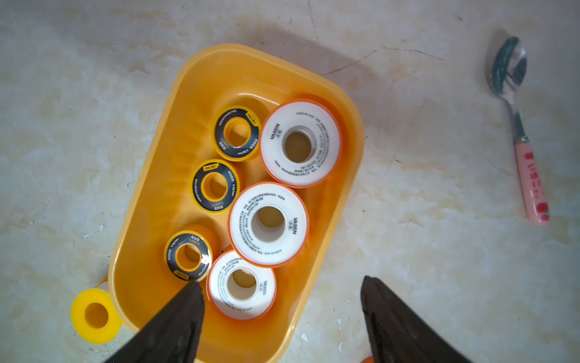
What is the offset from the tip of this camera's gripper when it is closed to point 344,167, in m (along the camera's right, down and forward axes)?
(0.052, -0.057, 0.081)

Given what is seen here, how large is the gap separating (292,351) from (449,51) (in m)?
0.36

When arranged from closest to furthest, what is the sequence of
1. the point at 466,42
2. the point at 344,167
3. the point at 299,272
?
the point at 344,167 → the point at 299,272 → the point at 466,42

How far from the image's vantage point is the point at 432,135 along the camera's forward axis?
22.4 cm

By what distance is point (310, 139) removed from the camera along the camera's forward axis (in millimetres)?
189

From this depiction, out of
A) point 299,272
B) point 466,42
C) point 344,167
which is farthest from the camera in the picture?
point 466,42

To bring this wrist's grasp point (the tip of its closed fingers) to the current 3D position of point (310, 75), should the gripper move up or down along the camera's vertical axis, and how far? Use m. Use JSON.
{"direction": "up", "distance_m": 0.127}

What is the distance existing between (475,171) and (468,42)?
0.434 ft

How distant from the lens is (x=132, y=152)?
0.24 m

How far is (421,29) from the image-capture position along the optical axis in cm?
22.3

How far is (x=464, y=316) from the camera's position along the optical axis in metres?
0.23

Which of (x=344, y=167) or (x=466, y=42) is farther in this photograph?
(x=466, y=42)

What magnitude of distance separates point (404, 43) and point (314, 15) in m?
0.10

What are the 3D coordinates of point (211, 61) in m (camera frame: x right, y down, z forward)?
(-0.062, -0.092, 0.176)

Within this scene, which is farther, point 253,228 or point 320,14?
point 320,14

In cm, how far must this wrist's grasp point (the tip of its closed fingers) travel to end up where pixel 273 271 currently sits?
12.3

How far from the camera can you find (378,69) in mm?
226

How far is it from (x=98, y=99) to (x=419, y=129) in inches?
14.57

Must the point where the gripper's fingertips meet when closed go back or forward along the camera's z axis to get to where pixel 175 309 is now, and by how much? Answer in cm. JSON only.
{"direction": "back", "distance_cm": 2.0}

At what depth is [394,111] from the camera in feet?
0.74

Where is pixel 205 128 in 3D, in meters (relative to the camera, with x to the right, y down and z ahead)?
(-0.085, -0.048, 0.221)

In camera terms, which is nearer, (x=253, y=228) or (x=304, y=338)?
(x=253, y=228)

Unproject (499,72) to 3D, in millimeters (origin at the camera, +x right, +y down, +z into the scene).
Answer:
(226, -99, 211)

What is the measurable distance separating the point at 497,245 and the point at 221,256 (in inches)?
11.80

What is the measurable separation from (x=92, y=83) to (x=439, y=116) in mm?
401

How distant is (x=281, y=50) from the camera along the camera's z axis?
23.0cm

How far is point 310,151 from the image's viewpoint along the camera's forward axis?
195mm
